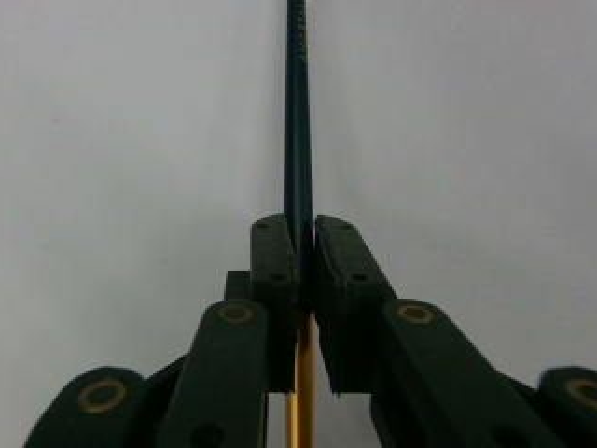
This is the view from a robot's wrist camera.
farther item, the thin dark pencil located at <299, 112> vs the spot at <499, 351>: The spot at <499, 351>
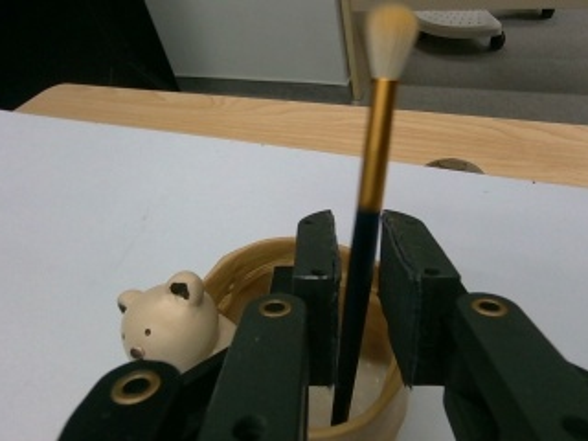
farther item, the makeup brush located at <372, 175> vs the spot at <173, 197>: The spot at <173, 197>
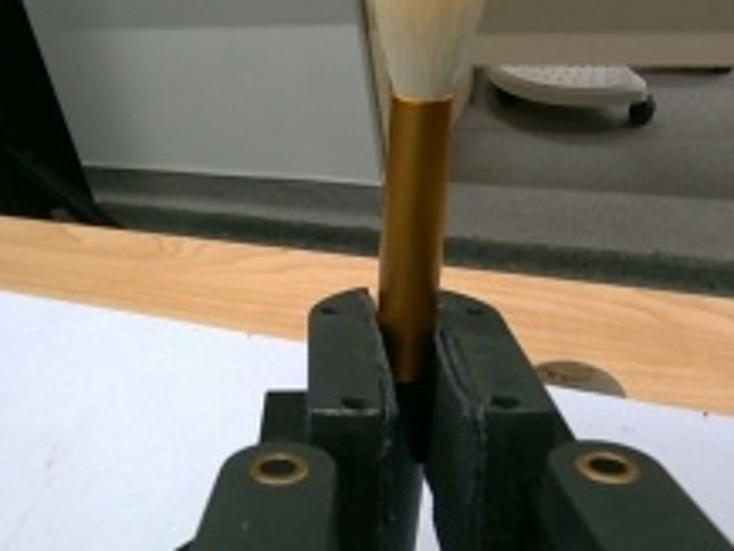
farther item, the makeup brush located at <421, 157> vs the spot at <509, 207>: The spot at <509, 207>
